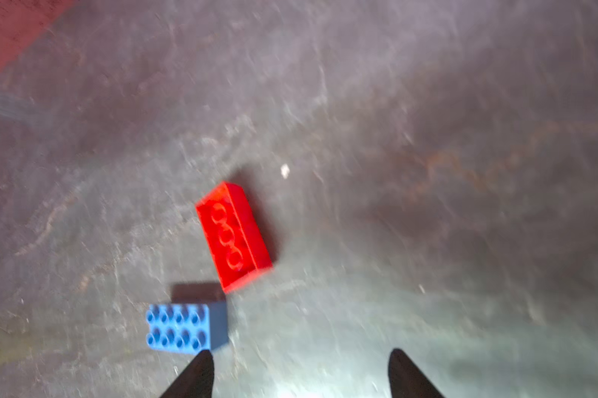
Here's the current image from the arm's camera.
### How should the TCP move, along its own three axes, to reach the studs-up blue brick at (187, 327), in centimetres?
Move 8.4 centimetres to the left, 6.1 centimetres down and 7.1 centimetres forward.

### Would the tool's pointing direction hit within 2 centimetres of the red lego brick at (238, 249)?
no

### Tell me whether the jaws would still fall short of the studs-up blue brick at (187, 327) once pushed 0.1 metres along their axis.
no

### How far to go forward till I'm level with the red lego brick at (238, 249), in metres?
Close to 0.081 metres.

